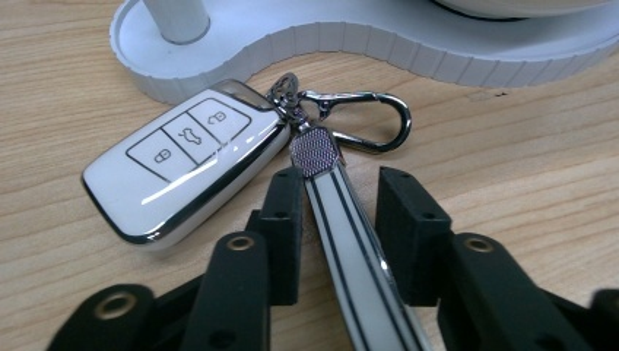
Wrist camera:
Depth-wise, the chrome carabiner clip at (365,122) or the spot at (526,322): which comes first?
the spot at (526,322)
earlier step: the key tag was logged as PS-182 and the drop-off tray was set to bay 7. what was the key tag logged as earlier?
the key tag was logged as PS-182.
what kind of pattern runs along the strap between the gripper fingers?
it has dark stripes running lengthwise along a pale strap.
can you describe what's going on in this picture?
a black gripper is reaching over a light wood-look surface, with its fingers on either side of a strap attached to a white and silver car key fob. a shiny metal clip is hooked on by the key, and a white object with a ridged, curvy base sits behind it.
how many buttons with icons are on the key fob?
there are three buttons with icons on it.
